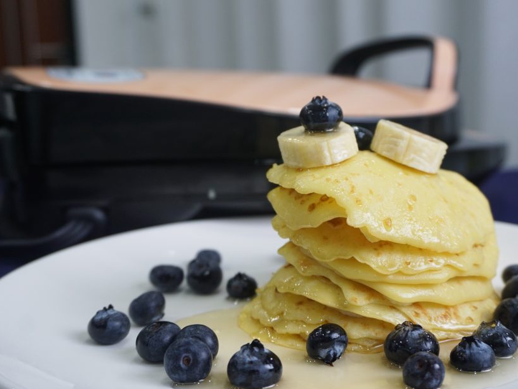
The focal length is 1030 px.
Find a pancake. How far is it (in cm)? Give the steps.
Location: (332, 307)
Opposite edges: (245, 309), (489, 316)
Size in the image = √((489 − 245)² + (316 − 309)²) = 244 px
Actual size ≈ 8.2 cm
Depth = focal length × actual size ÷ size in the image = 1030 × 8.2 ÷ 244 = 34.6 cm
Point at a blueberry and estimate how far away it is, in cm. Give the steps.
Location: (409, 342)
Opposite edges: (383, 347), (436, 337)
Size in the image = √((436 − 383)² + (347 − 337)²) = 54 px
Actual size ≈ 1.7 cm
Depth = focal length × actual size ÷ size in the image = 1030 × 1.7 ÷ 54 = 32.4 cm
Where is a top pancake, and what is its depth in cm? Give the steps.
Location: (396, 202)
Opposite edges: (269, 170), (492, 225)
Size in the image = √((492 − 269)² + (225 − 170)²) = 230 px
Actual size ≈ 7.7 cm
Depth = focal length × actual size ÷ size in the image = 1030 × 7.7 ÷ 230 = 34.5 cm
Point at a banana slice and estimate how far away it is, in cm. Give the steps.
Location: (317, 146)
Opposite edges: (279, 149), (357, 143)
Size in the image = √((357 − 279)² + (149 − 143)²) = 78 px
Actual size ≈ 2.6 cm
Depth = focal length × actual size ÷ size in the image = 1030 × 2.6 ÷ 78 = 34.3 cm
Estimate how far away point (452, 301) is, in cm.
34.5
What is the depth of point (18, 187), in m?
0.462
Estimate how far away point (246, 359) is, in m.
0.300
